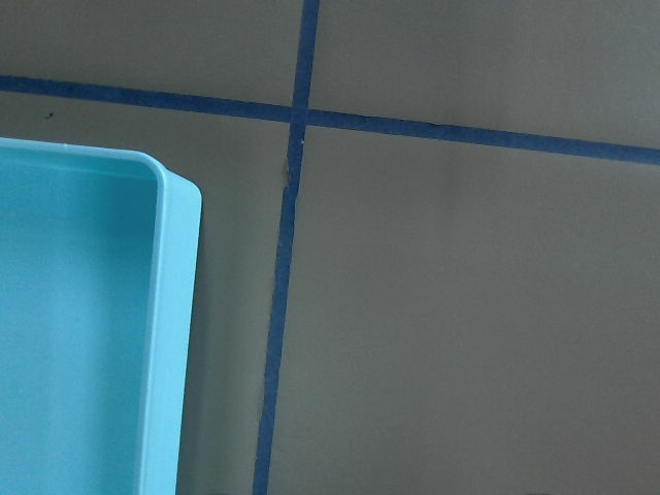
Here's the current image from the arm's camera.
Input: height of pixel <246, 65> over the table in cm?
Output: Roughly 0.0 centimeters.
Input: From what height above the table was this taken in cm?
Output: Roughly 32.3 centimeters.
